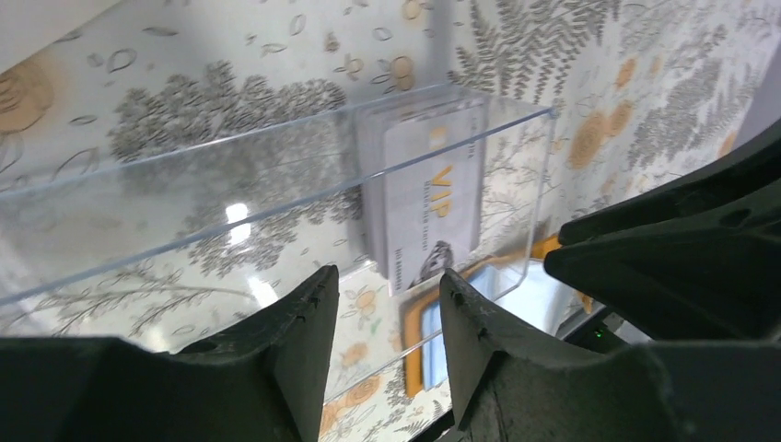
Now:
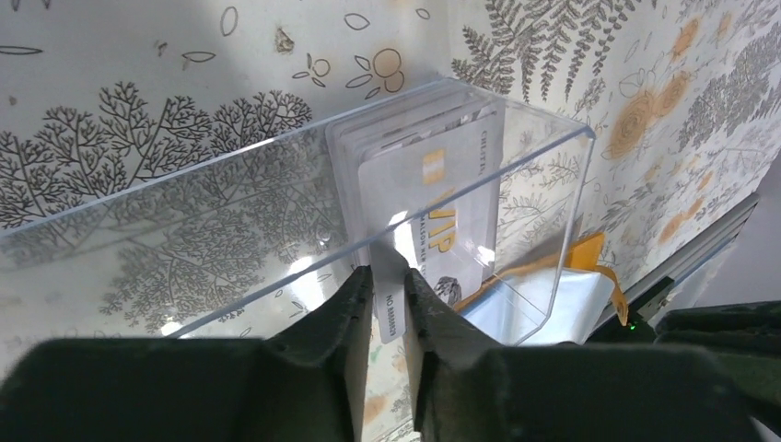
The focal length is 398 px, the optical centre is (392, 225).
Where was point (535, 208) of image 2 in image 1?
[511, 205]
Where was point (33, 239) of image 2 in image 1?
[139, 174]
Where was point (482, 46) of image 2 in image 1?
[470, 62]
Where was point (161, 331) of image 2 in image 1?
[212, 274]
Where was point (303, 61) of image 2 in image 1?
[343, 59]
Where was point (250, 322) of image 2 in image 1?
[280, 274]
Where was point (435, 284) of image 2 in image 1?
[433, 247]
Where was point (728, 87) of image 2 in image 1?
[664, 118]
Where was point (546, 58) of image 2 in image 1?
[518, 77]
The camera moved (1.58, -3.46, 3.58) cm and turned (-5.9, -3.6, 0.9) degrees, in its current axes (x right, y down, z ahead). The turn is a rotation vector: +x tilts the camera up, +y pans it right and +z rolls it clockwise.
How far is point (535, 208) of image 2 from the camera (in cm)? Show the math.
Match in image 1: (511, 205)
Lens distortion: small
With the camera's turn undone = (511, 205) rotated by (5.9, 3.6, -0.9) degrees = (540, 161)
Parallax in y = 161 - 208 = -47 px
Pixels from centre = 161 - 225 = -64 px
Depth = (focal length × move down - pixels from centre × move ahead) / parallax = (398 × (-3.46) - (-64) × 3.58) / (-47) = (-1377.08 - (-229.12)) / (-47) = -1147.96 / (-47) = 24.4 cm
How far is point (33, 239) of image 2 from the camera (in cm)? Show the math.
Match in image 1: (139, 174)
Lens distortion: small
With the camera's turn undone = (139, 174) rotated by (5.9, 3.6, -0.9) degrees = (168, 138)
Parallax in x = 168 - 33 = 135 px
Pixels from centre = 168 - 392 = -224 px
Depth = (focal length × move right - pixels from centre × move ahead) / parallax = (398 × 1.58 - (-224) × 3.58) / 135 = (628.84 - (-801.92)) / 135 = 1430.76 / 135 = 10.6 cm
